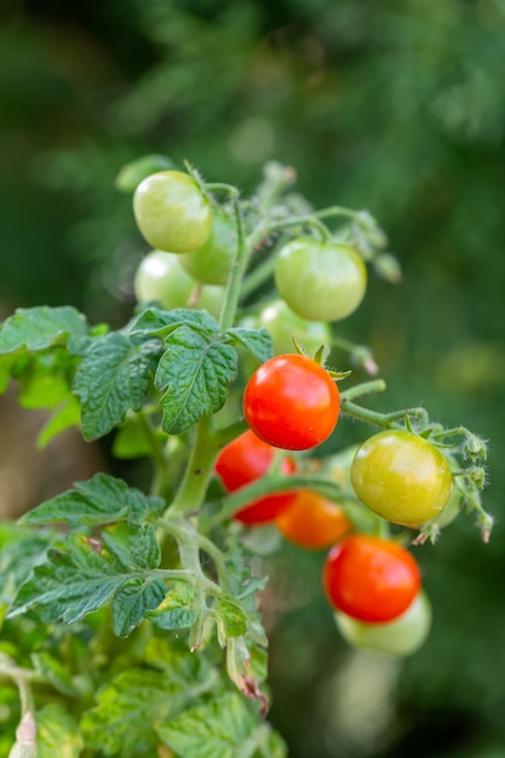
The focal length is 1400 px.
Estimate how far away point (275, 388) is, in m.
0.31
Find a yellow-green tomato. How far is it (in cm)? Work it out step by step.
Position in the image: (401, 477)
Edges: (359, 448), (445, 505)
Size in pixels = √((445 - 359)² + (505 - 448)²) = 103 px
Actual size ≈ 2.3 cm
Depth = focal length · actual size / size in pixels = 1400 · 2.3 / 103 = 31.3 cm
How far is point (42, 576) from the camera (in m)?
0.33
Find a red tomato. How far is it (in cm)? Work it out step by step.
Position in the image: (371, 578)
Edges: (325, 567), (419, 590)
Size in pixels = √((419 - 325)² + (590 - 567)²) = 97 px
Actual size ≈ 2.8 cm
Depth = focal length · actual size / size in pixels = 1400 · 2.8 / 97 = 40.4 cm
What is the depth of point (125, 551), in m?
0.32
